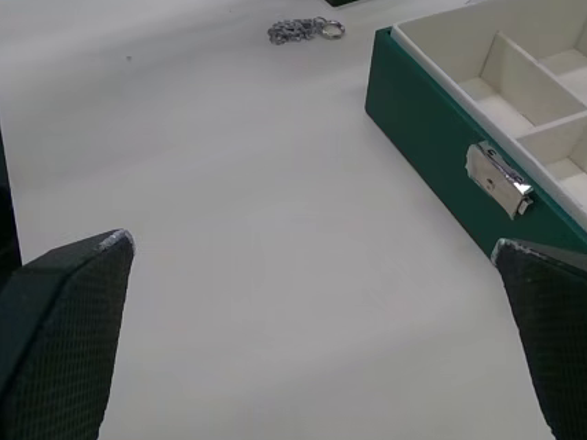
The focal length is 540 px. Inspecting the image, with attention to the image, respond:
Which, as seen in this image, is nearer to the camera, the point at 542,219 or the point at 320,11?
the point at 542,219

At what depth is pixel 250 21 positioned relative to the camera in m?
0.40

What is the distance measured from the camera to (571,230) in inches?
8.24

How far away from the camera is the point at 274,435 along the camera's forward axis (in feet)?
0.69

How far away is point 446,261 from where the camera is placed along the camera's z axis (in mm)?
262

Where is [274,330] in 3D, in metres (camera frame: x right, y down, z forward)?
(-0.009, 0.049, 0.239)

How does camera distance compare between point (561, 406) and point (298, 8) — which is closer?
point (561, 406)

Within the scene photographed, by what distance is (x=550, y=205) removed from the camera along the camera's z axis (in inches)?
8.46

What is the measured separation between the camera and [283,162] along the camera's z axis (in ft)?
1.00

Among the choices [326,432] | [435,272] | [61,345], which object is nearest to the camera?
[61,345]

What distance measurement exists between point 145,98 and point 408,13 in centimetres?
20.9

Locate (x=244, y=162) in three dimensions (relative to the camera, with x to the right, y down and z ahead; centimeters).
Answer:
(-2.8, -3.2, 30.4)

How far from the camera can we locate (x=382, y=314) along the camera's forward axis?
24.4 cm

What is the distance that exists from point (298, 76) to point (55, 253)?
293mm

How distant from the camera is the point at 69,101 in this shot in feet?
1.12

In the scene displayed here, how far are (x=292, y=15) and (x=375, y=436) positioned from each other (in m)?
0.31

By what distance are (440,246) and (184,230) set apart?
0.13m

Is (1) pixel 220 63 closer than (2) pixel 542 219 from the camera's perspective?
No

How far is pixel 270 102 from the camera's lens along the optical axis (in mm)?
338

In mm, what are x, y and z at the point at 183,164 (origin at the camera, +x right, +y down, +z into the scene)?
(-63, -31, 304)

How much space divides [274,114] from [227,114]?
0.095 ft

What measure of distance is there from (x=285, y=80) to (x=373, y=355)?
197 mm

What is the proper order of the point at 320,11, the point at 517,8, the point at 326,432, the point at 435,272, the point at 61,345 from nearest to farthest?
the point at 61,345 < the point at 326,432 < the point at 435,272 < the point at 517,8 < the point at 320,11
